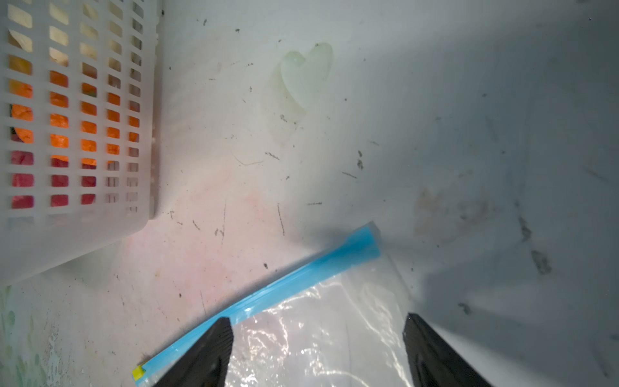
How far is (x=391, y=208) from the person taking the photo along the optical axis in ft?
0.350

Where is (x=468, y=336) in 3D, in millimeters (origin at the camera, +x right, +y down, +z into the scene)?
(67, 54, 95)

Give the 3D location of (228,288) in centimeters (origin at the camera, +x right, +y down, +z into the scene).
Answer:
(-6.2, 5.8, 15.6)

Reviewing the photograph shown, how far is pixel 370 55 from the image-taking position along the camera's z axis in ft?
0.357

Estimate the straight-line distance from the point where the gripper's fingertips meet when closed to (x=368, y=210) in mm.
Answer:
57

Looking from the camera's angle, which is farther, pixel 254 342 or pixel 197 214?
pixel 197 214

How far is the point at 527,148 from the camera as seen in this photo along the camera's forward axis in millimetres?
84

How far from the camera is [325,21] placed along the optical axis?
0.388ft

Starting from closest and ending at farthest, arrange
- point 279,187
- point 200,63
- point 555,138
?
point 555,138 → point 279,187 → point 200,63

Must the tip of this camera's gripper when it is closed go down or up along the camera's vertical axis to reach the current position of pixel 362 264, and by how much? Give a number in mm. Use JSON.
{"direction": "up", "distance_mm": 20}

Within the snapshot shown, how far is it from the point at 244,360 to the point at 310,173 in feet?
0.428

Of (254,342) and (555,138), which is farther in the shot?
(254,342)

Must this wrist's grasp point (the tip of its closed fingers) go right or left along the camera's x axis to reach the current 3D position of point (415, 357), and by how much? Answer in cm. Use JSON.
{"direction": "right", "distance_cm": 3.9}

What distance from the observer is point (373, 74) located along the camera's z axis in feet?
0.356

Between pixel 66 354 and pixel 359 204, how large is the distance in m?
0.444

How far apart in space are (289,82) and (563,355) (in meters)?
0.169

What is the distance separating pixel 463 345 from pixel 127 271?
278 mm

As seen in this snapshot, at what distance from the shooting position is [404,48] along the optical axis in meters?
0.102

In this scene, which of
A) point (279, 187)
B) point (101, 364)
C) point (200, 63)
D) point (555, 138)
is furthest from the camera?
point (101, 364)

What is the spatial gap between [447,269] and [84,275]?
0.372 metres

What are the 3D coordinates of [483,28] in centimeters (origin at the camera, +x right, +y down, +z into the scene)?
(6.9, -6.7, 8.9)

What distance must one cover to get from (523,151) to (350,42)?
9.0cm

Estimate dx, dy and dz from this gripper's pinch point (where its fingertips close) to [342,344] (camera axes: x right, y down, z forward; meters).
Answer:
(0.016, 0.022, 0.026)

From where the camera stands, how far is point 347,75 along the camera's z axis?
0.114 m

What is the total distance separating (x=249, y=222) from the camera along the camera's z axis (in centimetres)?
14.6

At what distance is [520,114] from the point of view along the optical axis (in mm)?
85

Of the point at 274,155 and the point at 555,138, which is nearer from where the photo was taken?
the point at 555,138
